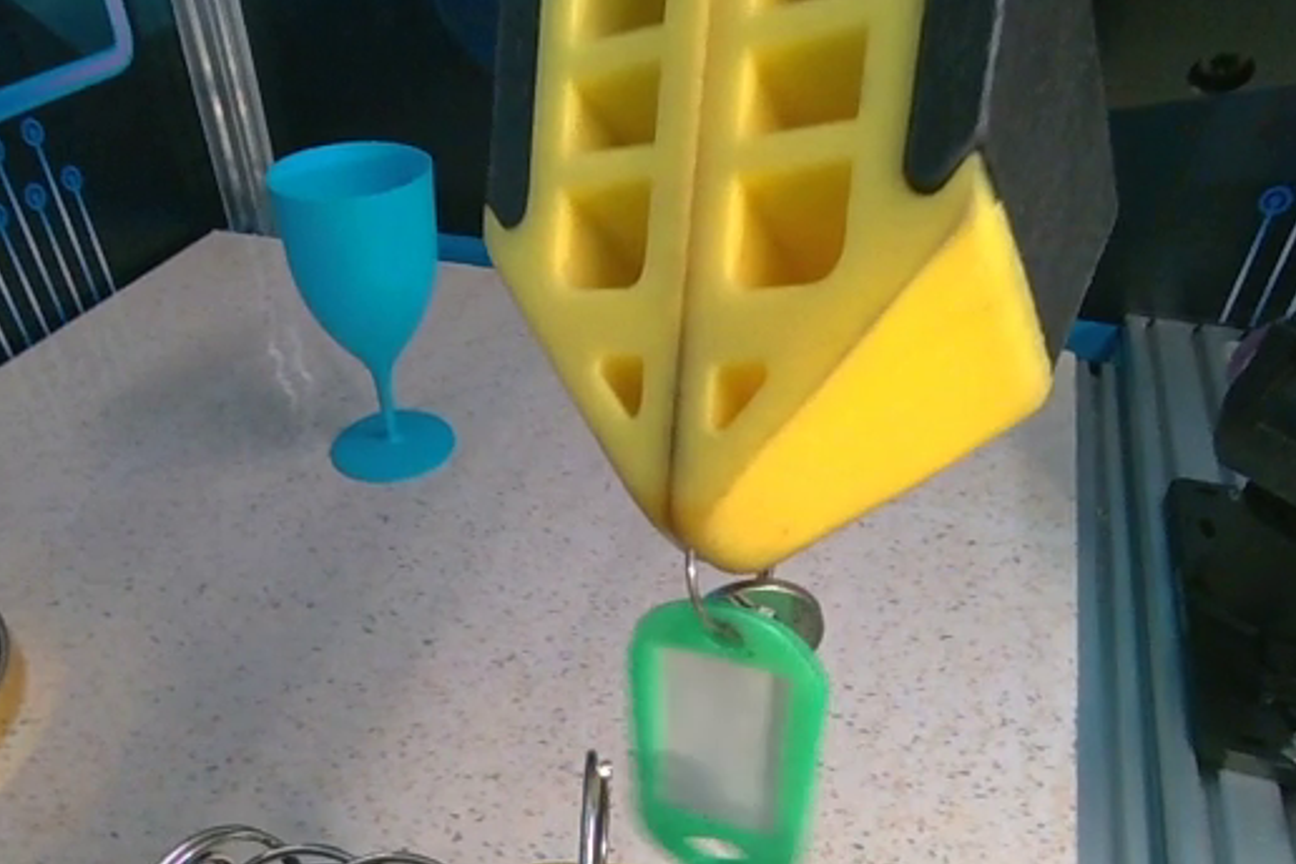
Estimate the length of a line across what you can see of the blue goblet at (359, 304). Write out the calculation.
Actual size ≈ 18.3 cm
Edge pixels: (346, 143), (374, 481)
Size in pixels = √((374 − 346)² + (481 − 143)²) = 339 px
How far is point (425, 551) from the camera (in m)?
0.519
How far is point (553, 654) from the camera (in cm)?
45.9
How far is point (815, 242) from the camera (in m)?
0.088
